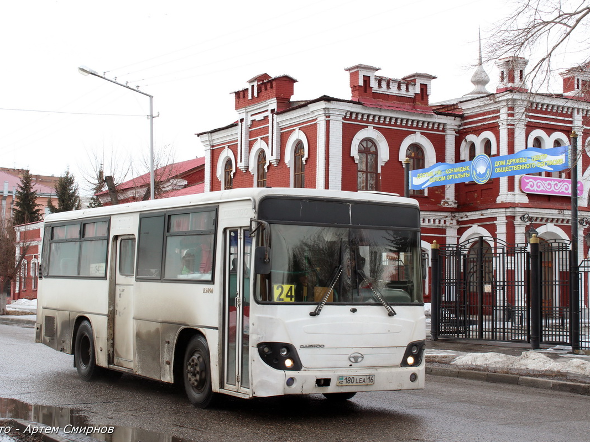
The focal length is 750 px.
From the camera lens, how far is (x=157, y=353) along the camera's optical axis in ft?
33.6

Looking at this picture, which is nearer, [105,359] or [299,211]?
[299,211]

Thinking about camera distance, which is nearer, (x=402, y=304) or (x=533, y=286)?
(x=402, y=304)

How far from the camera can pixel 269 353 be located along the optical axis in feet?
27.3

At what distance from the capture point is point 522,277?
18.2m

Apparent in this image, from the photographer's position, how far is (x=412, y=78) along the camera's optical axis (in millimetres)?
32254

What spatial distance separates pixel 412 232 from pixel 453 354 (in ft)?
24.1

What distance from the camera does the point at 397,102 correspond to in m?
31.7

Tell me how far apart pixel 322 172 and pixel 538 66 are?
42.5 ft

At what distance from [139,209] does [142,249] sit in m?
0.62

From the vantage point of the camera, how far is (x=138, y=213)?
11232mm

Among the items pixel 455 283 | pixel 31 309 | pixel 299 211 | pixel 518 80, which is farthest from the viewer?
pixel 31 309

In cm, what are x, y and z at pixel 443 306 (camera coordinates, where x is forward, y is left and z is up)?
(1985, -390, -225)

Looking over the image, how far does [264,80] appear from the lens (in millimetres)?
33414

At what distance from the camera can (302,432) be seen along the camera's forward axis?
7.98m

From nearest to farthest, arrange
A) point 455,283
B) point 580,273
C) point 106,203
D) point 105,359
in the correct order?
point 105,359, point 580,273, point 455,283, point 106,203

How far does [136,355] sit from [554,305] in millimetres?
10102

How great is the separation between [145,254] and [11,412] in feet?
9.37

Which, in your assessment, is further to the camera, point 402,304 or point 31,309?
point 31,309

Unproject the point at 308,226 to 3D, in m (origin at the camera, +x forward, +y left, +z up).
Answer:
(8.77, -0.15, -0.07)

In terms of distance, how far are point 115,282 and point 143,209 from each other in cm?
139

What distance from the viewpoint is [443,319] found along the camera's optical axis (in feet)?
65.4

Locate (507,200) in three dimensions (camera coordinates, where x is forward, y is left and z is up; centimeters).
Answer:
(3036, -858, 84)
